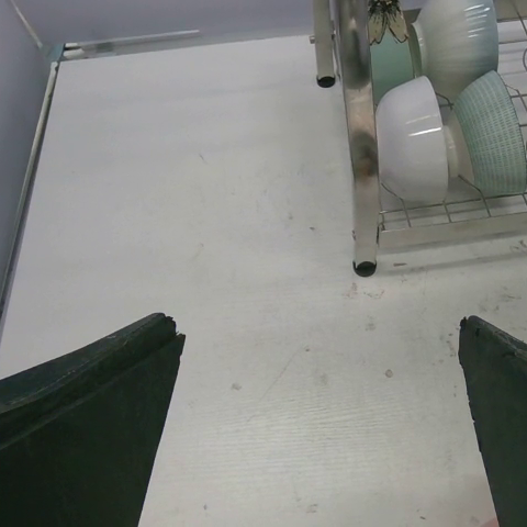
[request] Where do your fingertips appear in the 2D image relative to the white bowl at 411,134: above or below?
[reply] below
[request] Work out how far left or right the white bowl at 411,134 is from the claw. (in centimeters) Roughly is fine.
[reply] right by 7
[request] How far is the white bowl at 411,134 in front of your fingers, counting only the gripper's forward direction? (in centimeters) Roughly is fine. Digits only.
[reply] 24
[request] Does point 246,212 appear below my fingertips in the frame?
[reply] no
